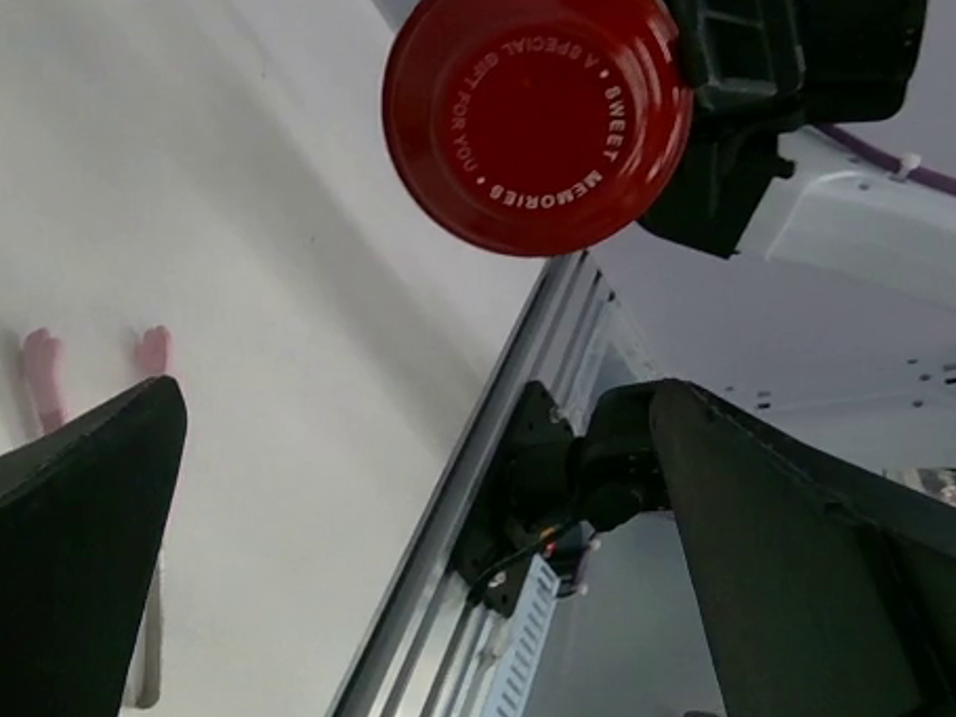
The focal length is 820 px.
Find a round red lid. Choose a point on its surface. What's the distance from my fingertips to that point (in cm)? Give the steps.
Where the fingertips would meet: pixel (423, 402), depth ≈ 14.9 cm
Round red lid: pixel (536, 93), depth ≈ 21.0 cm
Ahead = object depth - fingertip depth = 21.0 - 14.9 = 6.1 cm
Right of the fingertips ≈ 2.8 cm
Down from the fingertips ≈ -7.1 cm
Distance = √(ahead² + right² + down²) = √(6.1² + 2.8² + (-7.1)²) = 9.8 cm
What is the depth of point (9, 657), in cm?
8.8
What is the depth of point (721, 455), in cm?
11.9
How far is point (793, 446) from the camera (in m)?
0.11
